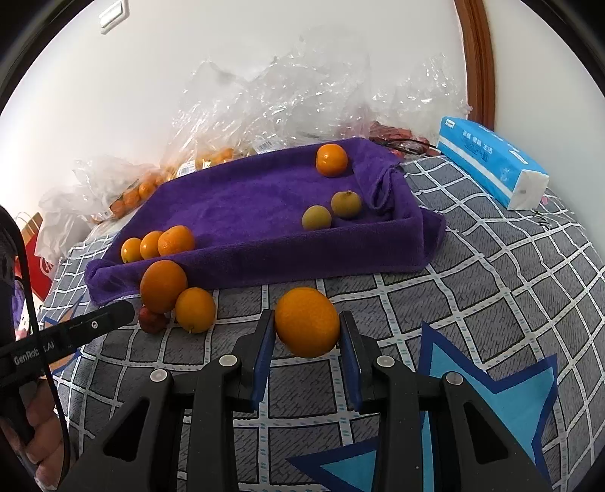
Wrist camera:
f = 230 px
The estimated distance from the orange @ x=306, y=322 to the blue tissue pack @ x=492, y=167 is two hundred sixty millimetres.
The orange @ x=306, y=322 is roughly thirty millimetres across.
The orange @ x=306, y=322 appears at a camera distance of one hundred one millimetres.
